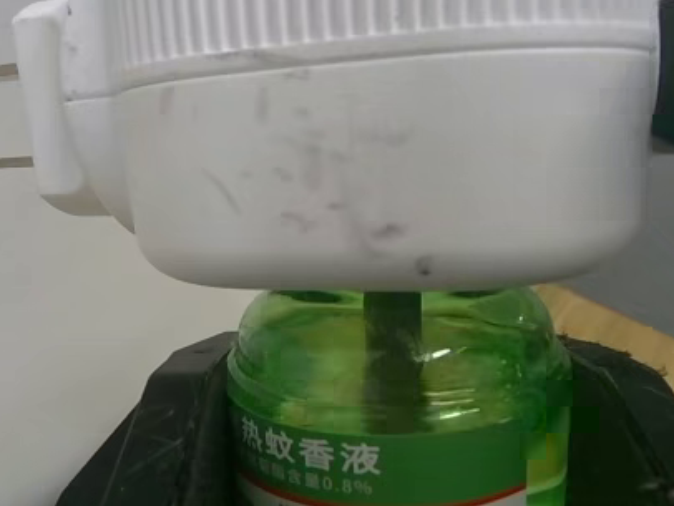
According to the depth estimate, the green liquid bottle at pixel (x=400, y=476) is 0.06 m from the camera.
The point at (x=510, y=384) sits 0.07 m from the camera.
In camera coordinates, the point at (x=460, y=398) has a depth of 0.07 m.
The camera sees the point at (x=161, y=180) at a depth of 0.06 m.
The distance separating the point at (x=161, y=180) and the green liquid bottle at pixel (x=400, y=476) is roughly 0.04 m.
